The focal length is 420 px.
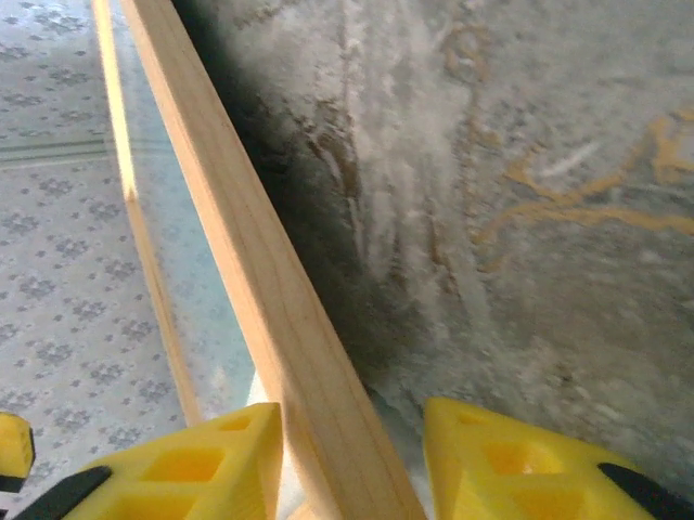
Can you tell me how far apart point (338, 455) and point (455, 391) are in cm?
3.4

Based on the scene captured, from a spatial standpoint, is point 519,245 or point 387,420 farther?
point 387,420

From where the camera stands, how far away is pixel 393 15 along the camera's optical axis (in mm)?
88

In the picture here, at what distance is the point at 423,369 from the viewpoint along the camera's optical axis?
0.110 m

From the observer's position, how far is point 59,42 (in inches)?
21.23

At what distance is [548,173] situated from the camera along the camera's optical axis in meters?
0.068

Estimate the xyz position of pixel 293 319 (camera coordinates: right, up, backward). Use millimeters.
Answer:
(-13, -13, -97)

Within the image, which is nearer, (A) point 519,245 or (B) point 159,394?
(A) point 519,245

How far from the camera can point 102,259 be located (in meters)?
0.770

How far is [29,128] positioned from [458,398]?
33.72 inches

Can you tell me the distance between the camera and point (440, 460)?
79mm

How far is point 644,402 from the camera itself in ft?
0.209

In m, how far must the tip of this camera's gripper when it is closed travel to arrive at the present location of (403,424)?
0.036

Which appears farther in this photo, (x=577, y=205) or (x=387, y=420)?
(x=387, y=420)

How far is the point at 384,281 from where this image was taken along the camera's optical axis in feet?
0.377

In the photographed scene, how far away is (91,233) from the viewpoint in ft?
2.527

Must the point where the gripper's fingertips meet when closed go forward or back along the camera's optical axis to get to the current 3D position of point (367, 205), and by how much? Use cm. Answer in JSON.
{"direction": "forward", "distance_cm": 2.0}

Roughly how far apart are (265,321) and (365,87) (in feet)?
0.198

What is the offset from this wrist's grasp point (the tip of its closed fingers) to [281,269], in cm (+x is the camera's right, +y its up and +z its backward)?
(-1.7, 3.3, -1.1)

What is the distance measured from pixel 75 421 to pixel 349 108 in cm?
81.1

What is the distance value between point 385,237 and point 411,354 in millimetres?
32

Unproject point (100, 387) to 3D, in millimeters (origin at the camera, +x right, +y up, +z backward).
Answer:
(-431, -220, -729)

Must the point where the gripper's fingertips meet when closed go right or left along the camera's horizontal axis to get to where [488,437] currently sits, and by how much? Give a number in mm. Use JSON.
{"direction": "right", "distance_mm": 23}

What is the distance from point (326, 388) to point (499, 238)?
1.82 inches

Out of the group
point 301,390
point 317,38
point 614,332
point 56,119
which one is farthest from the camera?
point 56,119

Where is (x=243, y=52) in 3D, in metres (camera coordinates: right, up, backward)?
(-0.039, 0.078, -0.157)

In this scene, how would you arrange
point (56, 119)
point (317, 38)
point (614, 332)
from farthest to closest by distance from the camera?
point (56, 119) → point (317, 38) → point (614, 332)
